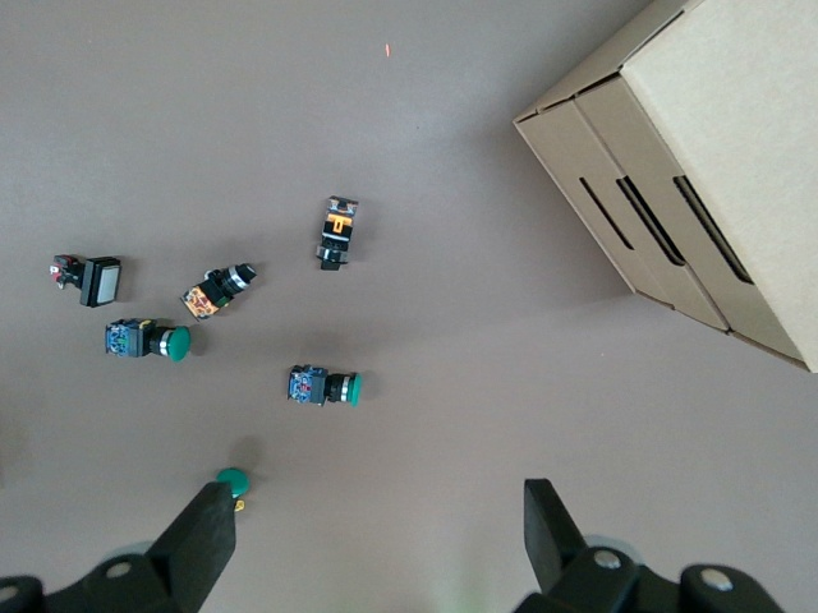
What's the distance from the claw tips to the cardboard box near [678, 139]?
around 25.9 cm
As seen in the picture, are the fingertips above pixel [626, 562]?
yes
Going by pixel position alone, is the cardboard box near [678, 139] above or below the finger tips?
above
